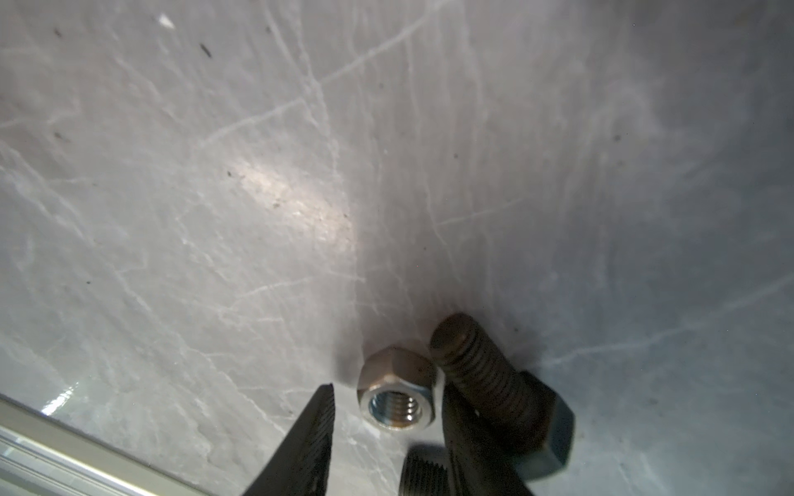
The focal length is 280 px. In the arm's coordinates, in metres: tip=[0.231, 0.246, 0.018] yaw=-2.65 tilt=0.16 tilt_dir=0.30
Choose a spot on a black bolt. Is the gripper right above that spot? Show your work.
Black bolt: at (507, 387)
Where the gripper would land: (385, 400)
Gap right in the image ≈ 0.034 m
Gap up in the image ≈ 0.021 m
Image right, in the arm's axes = (cos(yaw), sin(yaw)) = (cos(-2.65), sin(-2.65)) = (-0.882, -0.472)
Image up, in the arm's axes = (-sin(yaw), cos(yaw)) = (0.472, -0.882)
Move = gap right × image right + gap up × image up = 0.034 × (-0.882, -0.472) + 0.021 × (0.472, -0.882) = (-0.020, -0.035) m
New position = tip + move = (0.231, 0.246) + (-0.020, -0.035) = (0.211, 0.211) m
Distance to move = √((-0.020)² + (-0.035)²) = 0.040 m
Lined up (within 0.02 m)? 0.040 ≥ 0.02, so no
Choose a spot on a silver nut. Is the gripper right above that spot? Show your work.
Silver nut: at (397, 397)
Where the gripper would land: (385, 400)
Gap right in the image ≈ 0.004 m
Gap up in the image ≈ 0.003 m
Image right, in the arm's axes = (cos(yaw), sin(yaw)) = (cos(-2.65), sin(-2.65)) = (-0.882, -0.472)
Image up, in the arm's axes = (-sin(yaw), cos(yaw)) = (0.472, -0.882)
Move = gap right × image right + gap up × image up = 0.004 × (-0.882, -0.472) + 0.003 × (0.472, -0.882) = (-0.002, -0.005) m
New position = tip + move = (0.231, 0.246) + (-0.002, -0.005) = (0.229, 0.241) m
Distance to move = √((-0.002)² + (-0.005)²) = 0.005 m
Lined up (within 0.02 m)? 0.005 < 0.02, so yes
